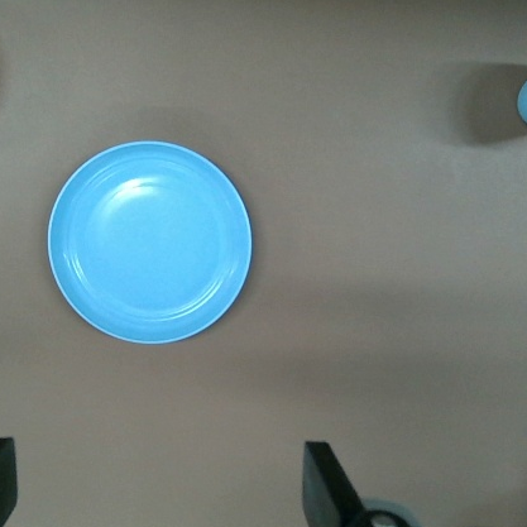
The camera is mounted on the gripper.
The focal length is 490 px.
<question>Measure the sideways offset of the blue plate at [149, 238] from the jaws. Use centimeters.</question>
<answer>3.3 centimeters to the left.</answer>
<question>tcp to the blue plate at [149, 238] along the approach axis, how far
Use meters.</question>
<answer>0.339 meters.</answer>
